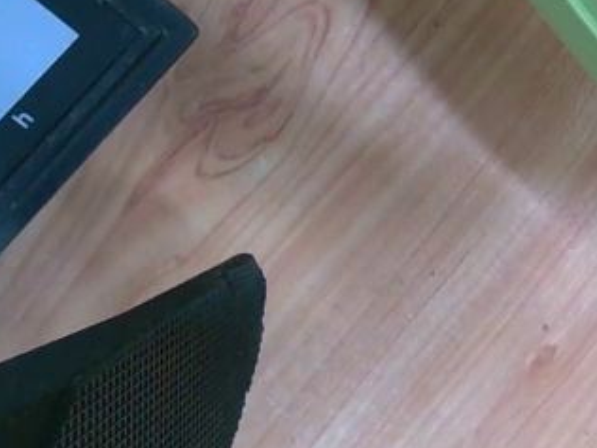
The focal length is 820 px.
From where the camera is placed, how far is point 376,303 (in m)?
0.202

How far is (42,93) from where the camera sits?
0.163m

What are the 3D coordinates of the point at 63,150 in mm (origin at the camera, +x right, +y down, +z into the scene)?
(-42, -14, 166)

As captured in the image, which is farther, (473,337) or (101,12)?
(473,337)

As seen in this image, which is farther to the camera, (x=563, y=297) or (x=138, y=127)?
(x=563, y=297)

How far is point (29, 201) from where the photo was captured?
16.8 cm

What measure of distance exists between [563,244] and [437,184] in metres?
0.039

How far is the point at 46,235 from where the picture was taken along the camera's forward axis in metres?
0.190

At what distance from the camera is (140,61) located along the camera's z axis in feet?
0.535

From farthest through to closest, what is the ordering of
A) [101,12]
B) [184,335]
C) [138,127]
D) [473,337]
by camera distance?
[473,337], [138,127], [101,12], [184,335]

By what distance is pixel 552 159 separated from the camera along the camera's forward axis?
0.649ft

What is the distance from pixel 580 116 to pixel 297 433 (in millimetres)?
105

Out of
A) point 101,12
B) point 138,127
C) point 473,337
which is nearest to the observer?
point 101,12

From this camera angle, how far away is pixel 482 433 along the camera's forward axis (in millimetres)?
214

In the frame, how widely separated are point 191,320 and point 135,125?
0.073 metres

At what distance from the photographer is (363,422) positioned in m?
0.209

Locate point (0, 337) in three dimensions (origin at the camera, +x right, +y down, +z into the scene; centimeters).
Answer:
(-6.0, 2.3, 19.4)

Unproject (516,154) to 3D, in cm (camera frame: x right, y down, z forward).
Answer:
(5.4, -1.7, 19.7)

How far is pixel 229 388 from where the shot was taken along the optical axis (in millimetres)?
141

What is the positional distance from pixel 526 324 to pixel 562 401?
0.026 m

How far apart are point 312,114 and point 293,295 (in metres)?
0.043

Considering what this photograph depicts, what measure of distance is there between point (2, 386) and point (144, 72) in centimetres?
8.1

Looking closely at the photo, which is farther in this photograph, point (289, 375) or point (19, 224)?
point (289, 375)
